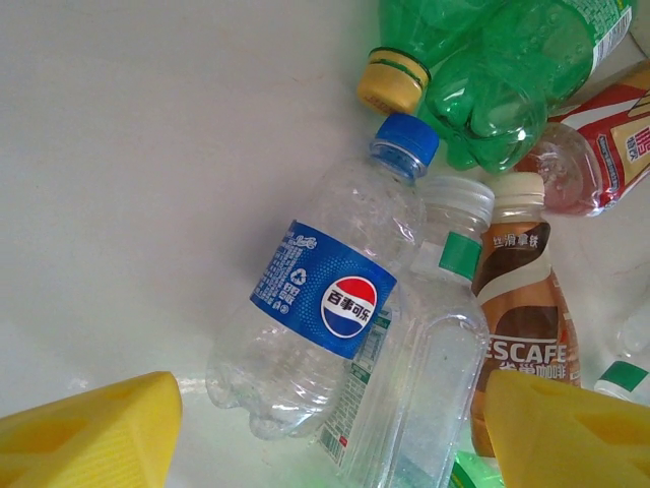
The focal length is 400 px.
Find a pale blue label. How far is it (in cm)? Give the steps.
Position in the image: (323, 290)
Opposite edges: (271, 260), (373, 318)
Apparent size = sqrt((373 - 271)^2 + (318 - 260)^2) = 117 px
Physical size: about 5.1 cm
Depth = focal length * physical size / apparent size = 400 * 5.1 / 117 = 17.4 cm
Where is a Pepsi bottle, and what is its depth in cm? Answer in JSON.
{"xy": [280, 356], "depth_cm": 16.2}
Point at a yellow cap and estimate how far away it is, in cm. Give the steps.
Position in the image: (393, 81)
Opposite edges: (381, 113), (404, 54)
Apparent size = sqrt((404 - 381)^2 + (113 - 54)^2) = 63 px
Physical size: about 2.9 cm
Depth = focal length * physical size / apparent size = 400 * 2.9 / 63 = 18.4 cm
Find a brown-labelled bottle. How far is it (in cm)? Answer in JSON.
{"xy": [533, 341], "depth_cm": 20.3}
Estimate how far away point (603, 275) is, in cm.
28.3
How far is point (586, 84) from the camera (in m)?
0.263
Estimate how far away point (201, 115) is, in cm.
19.6
